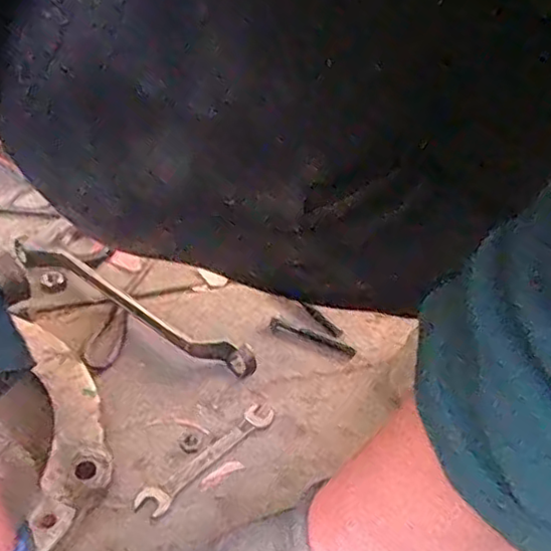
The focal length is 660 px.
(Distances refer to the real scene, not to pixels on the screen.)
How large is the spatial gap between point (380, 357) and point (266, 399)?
0.125m

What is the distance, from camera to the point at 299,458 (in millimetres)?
583

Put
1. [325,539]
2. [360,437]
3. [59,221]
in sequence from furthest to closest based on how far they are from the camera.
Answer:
[59,221]
[360,437]
[325,539]

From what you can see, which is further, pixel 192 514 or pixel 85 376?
pixel 85 376

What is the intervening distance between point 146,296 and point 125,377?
123 mm

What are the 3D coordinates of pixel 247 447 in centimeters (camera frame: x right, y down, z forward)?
(-2.4, 15.3, 58.7)

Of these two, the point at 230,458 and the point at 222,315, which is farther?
the point at 222,315

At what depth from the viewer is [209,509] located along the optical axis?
54.3 centimetres

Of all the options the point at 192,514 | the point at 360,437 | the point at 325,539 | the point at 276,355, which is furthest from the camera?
the point at 276,355

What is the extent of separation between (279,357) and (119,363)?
16.0 cm

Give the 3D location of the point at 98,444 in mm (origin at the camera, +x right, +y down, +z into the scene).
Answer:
(-149, 143, 561)

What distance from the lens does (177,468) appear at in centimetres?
56.7

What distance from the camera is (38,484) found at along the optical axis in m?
0.520

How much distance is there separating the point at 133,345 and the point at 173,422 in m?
0.102

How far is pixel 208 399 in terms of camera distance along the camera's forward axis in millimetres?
627

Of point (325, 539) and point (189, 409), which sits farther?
point (189, 409)

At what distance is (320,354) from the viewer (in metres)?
0.682

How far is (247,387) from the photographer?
2.098 ft

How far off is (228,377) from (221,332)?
0.219ft

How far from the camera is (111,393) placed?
62.3 centimetres

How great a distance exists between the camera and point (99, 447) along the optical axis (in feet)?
1.832

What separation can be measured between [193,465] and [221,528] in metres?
0.063

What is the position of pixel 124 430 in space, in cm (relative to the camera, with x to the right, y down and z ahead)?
(-13.6, 14.0, 59.8)
